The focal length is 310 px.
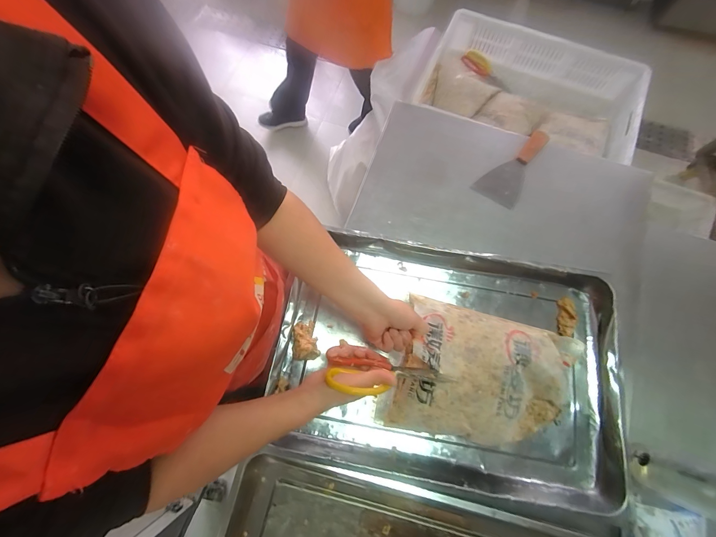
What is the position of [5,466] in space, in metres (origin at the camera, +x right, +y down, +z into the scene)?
(-0.169, 0.095, 0.149)

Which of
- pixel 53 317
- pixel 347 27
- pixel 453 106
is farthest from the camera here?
pixel 347 27

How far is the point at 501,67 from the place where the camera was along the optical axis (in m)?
1.02

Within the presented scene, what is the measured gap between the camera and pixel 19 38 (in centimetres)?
12.7

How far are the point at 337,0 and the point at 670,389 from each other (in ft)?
4.54

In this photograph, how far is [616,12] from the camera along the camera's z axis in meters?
1.75

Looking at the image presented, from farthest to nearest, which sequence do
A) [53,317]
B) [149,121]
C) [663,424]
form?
[663,424]
[149,121]
[53,317]

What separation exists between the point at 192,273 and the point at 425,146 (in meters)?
0.61

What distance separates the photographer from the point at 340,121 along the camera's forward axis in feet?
5.70

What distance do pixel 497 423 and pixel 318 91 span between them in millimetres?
1921

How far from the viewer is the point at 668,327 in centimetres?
65.0

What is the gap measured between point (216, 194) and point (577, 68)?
1.11 meters

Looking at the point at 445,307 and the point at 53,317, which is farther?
the point at 445,307

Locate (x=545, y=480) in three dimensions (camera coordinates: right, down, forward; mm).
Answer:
(303, 342, 502)

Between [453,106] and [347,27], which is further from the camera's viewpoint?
[347,27]

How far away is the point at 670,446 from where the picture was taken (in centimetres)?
56.5

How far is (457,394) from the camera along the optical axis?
464mm

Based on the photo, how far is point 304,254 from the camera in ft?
1.26

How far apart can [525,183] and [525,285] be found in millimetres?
228

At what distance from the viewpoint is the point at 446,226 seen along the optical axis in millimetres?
646

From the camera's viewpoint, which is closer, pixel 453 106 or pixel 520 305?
pixel 520 305

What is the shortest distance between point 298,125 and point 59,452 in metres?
1.77

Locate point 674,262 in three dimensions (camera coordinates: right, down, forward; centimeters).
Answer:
(67.6, -1.2, 66.4)
